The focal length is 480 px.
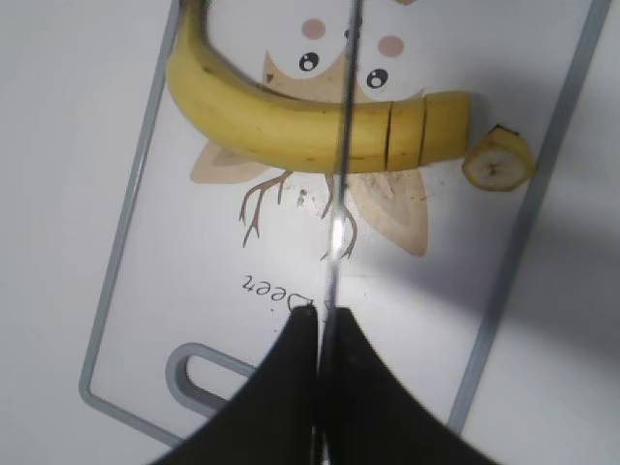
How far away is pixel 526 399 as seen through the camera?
23.6 cm

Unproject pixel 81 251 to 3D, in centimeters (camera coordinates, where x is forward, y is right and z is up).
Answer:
(29.7, -14.1, -2.2)

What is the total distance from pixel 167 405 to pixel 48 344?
92 millimetres

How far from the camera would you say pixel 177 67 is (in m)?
0.241

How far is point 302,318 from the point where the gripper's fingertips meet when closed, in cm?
1.4

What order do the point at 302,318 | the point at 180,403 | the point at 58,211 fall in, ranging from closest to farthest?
the point at 302,318 → the point at 180,403 → the point at 58,211

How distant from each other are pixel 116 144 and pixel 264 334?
5.61 inches

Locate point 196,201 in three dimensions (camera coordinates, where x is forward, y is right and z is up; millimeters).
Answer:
(270, -65, 8)

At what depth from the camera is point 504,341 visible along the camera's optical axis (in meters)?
0.237

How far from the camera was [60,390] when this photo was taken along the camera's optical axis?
0.309m

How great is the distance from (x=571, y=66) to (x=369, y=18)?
0.096m

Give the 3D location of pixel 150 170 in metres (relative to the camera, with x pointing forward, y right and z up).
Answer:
(0.277, -0.092, 0.027)

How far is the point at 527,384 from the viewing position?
9.26 inches

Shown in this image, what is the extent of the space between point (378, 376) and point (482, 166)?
15.4cm

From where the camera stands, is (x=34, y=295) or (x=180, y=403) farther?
(x=34, y=295)

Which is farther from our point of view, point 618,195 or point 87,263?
point 87,263

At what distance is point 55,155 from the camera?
0.977 feet

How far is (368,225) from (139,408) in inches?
6.99

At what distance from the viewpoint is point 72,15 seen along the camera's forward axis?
288 millimetres

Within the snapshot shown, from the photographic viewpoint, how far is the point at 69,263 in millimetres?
300

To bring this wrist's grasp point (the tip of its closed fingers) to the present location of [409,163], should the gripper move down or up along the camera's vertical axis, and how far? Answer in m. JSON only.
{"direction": "up", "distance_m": 0.056}

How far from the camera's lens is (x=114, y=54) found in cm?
28.2

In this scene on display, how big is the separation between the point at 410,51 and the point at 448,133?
2.18 inches

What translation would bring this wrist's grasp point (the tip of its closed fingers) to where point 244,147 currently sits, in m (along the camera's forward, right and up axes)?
(0.111, -0.034, 0.065)

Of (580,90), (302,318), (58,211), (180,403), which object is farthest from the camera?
(58,211)

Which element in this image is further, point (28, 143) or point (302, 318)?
point (28, 143)

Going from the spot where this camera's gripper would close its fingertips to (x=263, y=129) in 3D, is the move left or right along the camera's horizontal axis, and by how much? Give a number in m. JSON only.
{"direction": "left", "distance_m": 0.024}
